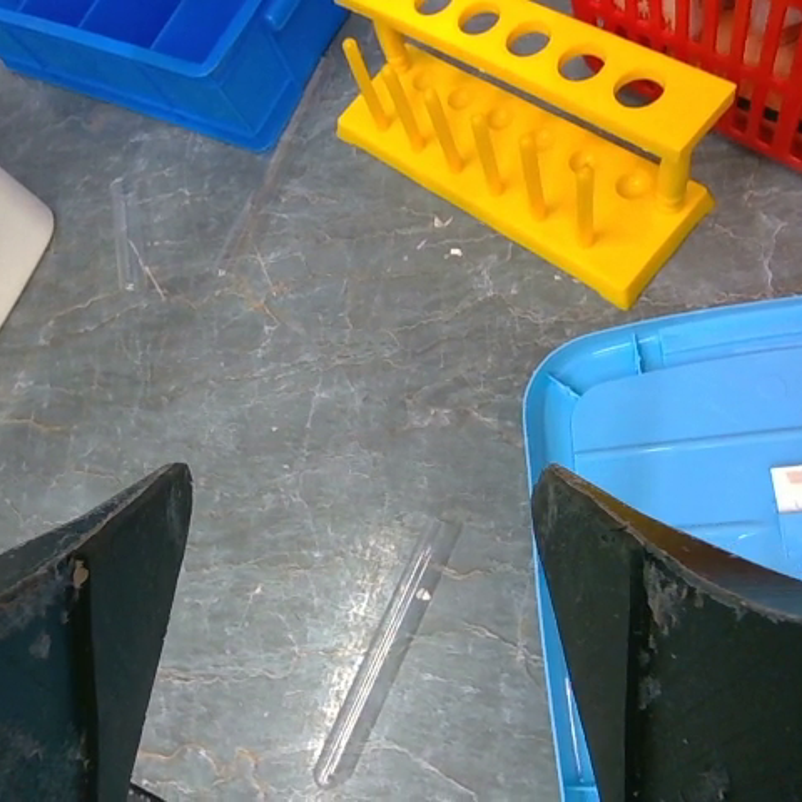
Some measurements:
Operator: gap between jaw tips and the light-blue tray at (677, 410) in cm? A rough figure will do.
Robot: Approx. 24 centimeters
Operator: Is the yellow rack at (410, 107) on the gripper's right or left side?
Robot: Right
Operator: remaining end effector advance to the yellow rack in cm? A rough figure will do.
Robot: Approx. 31 centimeters
